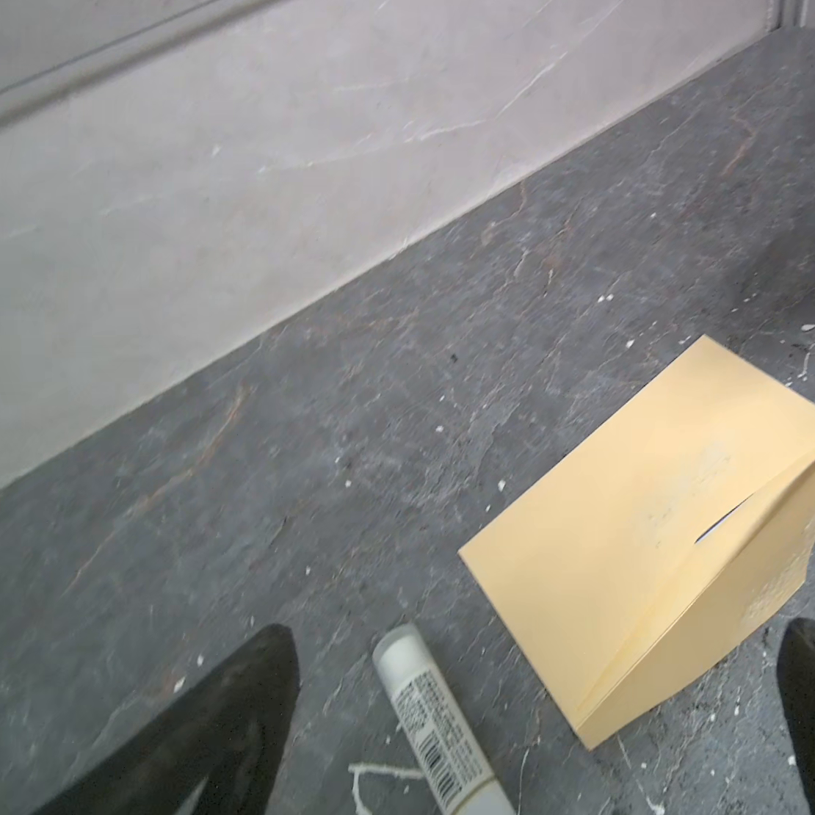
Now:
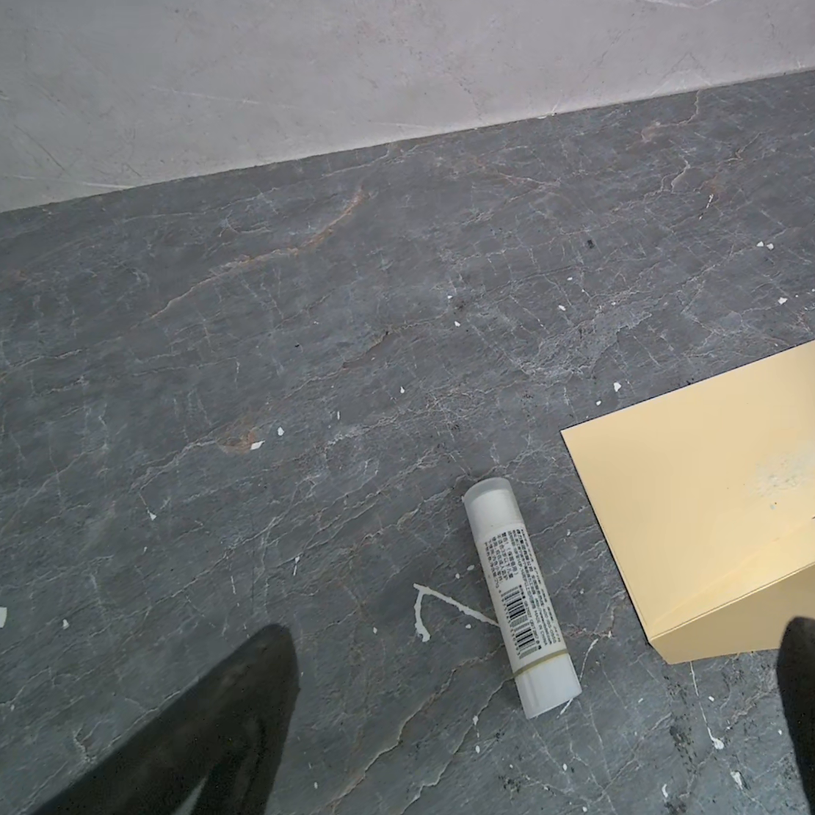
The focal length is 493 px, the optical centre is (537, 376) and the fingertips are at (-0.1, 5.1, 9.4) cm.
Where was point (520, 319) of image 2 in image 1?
[404, 456]
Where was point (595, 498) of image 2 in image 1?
[499, 605]
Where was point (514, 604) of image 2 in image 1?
[432, 752]
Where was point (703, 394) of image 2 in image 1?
[577, 460]
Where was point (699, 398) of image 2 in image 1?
[574, 466]
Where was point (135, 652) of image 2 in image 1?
out of view
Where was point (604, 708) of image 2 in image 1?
out of view
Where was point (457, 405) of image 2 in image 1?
[360, 564]
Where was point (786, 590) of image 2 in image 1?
[685, 626]
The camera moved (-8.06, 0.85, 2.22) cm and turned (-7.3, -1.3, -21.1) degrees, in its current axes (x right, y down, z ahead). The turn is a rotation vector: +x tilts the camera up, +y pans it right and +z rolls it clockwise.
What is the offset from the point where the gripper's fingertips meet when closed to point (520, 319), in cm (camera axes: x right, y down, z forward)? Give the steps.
In image 1: (404, 456)
Lens distortion: small
With the camera's turn undone = (404, 456) rotated by (7.3, 1.3, 21.1) degrees = (408, 343)
Disparity in x = 408 - 520 = -112 px
Pixels from centre = 408 - 537 = -129 px
Depth = (focal length * move right - pixels from centre * move ahead) / disparity = (493 * (-8.06) - (-129) * 2.22) / (-112) = (-3973.58 - (-286.38)) / (-112) = -3687.2 / (-112) = 32.9 cm
Right of the camera ≈ -1.1 cm
Down from the camera ≈ -3.5 cm
Offset = (right, down, depth) - fingertips = (-1.1, -3.5, 32.9) - (-0.1, 5.1, 9.4) = (-1.0, -8.6, 23.5) cm
Would closing now pinch that exact spot? no
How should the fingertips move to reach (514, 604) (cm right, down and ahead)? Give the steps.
In image 1: (432, 752)
Lens distortion: small
With the camera's turn undone = (432, 752) rotated by (7.3, 1.3, 21.1) degrees = (344, 606)
Disparity in x = 344 - 514 = -170 px
Pixels from centre = 344 - 537 = -193 px
Depth = (focal length * move right - pixels from centre * move ahead) / disparity = (493 * (-8.06) - (-193) * 2.22) / (-170) = (-3973.58 - (-428.46)) / (-170) = -3545.12 / (-170) = 20.9 cm
Right of the camera ≈ -0.9 cm
Down from the camera ≈ 9.0 cm
Offset = (right, down, depth) - fingertips = (-0.9, 9.0, 20.9) - (-0.1, 5.1, 9.4) = (-0.8, 3.9, 11.5) cm
Would closing now pinch that exact spot? no
